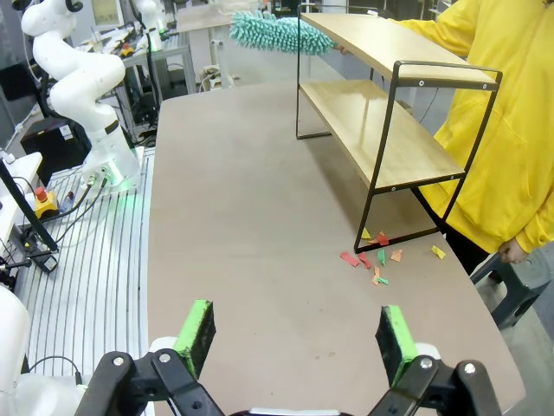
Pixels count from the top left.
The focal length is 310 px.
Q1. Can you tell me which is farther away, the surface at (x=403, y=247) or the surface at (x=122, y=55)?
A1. The surface at (x=122, y=55)

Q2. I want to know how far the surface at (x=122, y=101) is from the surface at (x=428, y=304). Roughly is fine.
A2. Around 98 in

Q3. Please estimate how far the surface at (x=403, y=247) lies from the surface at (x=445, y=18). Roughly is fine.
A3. Around 23 in

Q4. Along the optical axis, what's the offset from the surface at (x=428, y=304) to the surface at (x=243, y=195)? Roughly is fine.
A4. Around 8 in

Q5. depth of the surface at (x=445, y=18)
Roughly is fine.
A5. Around 24 in

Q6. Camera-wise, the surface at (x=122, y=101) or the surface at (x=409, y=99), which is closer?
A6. The surface at (x=122, y=101)

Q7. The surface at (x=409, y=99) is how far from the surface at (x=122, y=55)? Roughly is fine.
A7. Around 104 in

